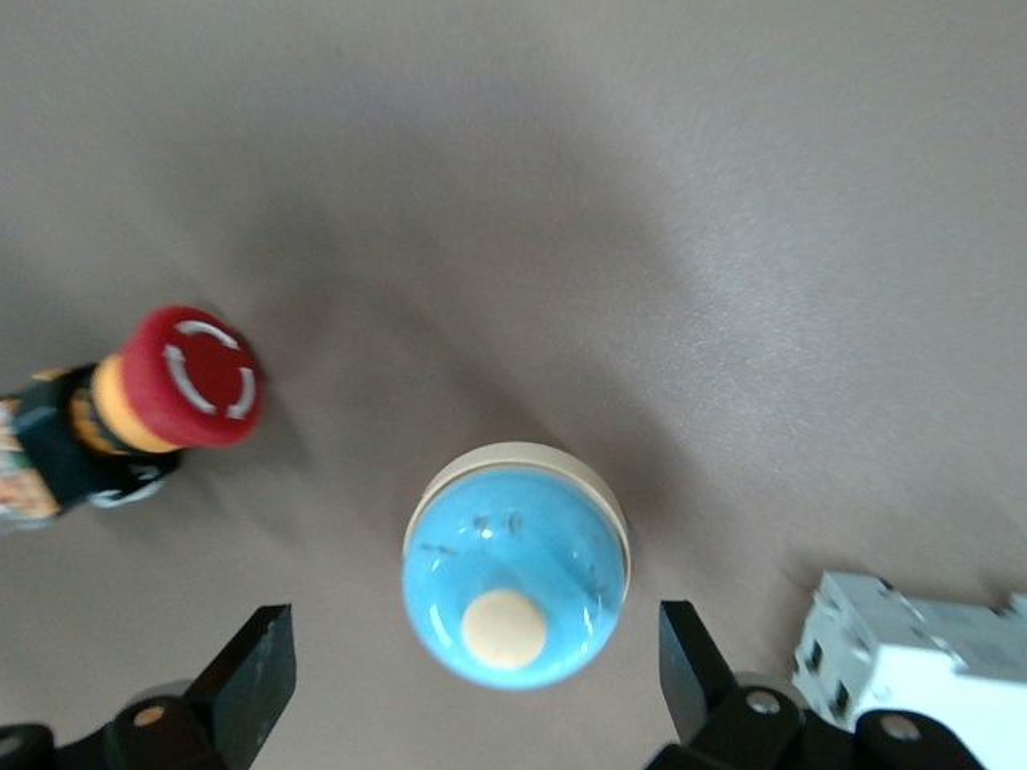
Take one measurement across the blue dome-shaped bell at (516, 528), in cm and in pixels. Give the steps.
Real size ≈ 6.3 cm
Opposite edges: (516, 441), (516, 688)
Size in pixels = 688 − 441 = 247 px
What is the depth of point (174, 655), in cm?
20.2
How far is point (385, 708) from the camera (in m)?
0.20
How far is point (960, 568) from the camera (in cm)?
17.2
